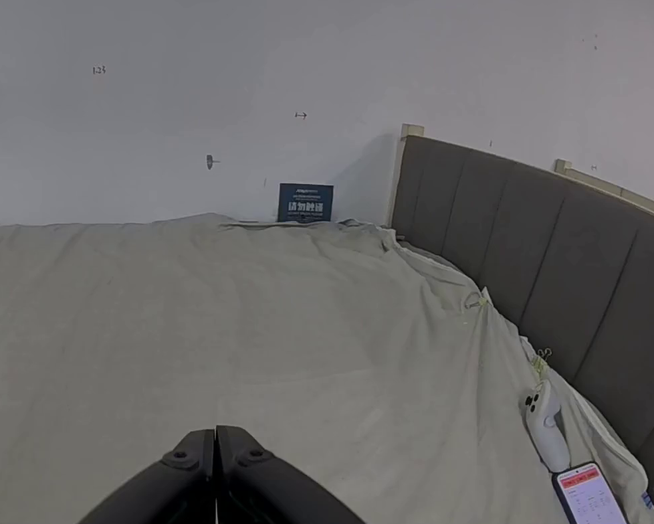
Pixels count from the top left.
- sensor-to-surface at x=551, y=334 distance (mm): 577
- the surface at x=261, y=91 distance from the surface at x=551, y=334 (mm): 958
- measured depth of the surface at x=261, y=91 (mm): 1047
- distant one of the surface at x=42, y=146, the surface at x=303, y=286: surface at x=42, y=146
- 3D dist the surface at x=1, y=97 to the surface at x=303, y=286 (mm): 1068
- the surface at x=65, y=53 observed depth (mm): 811
